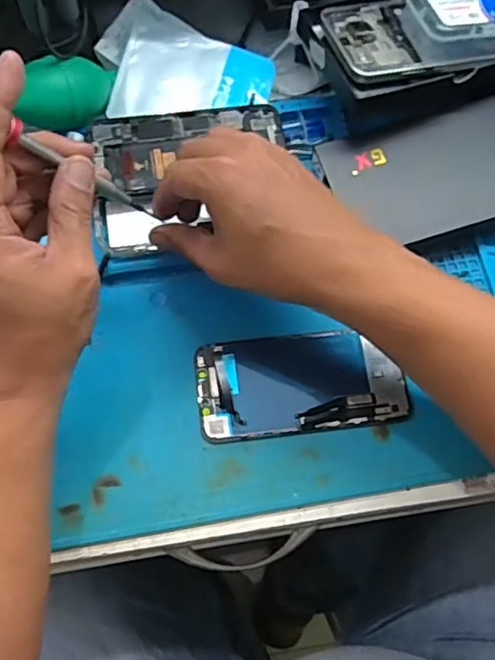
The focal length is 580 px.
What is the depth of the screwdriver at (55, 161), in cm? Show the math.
Edges: (11, 127), (158, 223)
Real size across the line of sight: about 10.4 cm
Size in pixels = sqrt((158 - 11)^2 + (223 - 127)^2) = 176 px
Depth = focal length * real size / size in pixels = 580 * 10.4 / 176 = 34.3 cm
